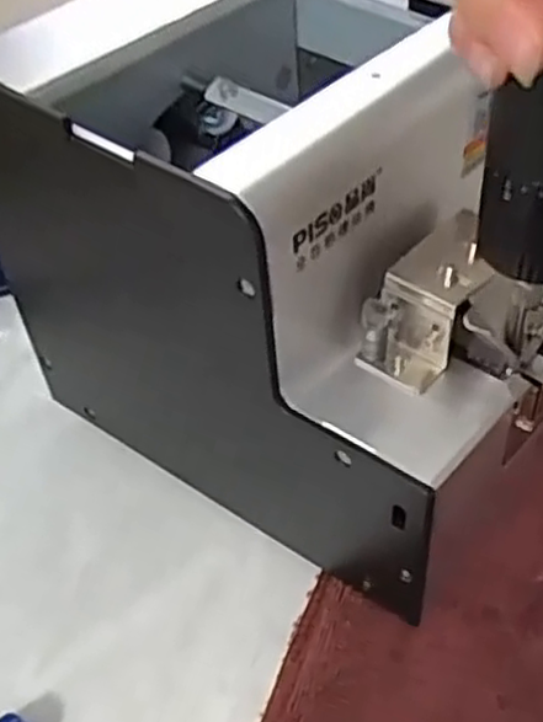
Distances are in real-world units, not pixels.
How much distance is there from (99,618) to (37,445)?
8.7 cm

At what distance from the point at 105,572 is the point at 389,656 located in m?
0.110

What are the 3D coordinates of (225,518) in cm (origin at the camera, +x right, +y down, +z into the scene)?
(-1.7, 6.0, 32.3)

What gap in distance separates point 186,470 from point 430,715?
132 millimetres

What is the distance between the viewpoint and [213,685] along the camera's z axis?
0.282 meters

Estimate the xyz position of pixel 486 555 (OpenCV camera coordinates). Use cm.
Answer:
(7.8, 7.0, 29.9)

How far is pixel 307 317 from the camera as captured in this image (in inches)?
10.74

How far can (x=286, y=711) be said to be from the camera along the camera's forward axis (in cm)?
26.0

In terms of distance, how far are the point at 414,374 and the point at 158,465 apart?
0.121m

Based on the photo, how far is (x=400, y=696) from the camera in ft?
0.860

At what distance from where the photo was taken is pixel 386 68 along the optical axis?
262 millimetres

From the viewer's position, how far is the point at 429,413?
0.256 metres

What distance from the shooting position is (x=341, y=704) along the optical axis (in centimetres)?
25.9

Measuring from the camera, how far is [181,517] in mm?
326

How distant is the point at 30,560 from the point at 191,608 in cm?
6.5

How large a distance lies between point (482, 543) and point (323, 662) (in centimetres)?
7.6

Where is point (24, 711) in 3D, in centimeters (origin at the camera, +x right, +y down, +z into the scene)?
(-8.0, 11.4, 27.9)

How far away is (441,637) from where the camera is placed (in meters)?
0.278
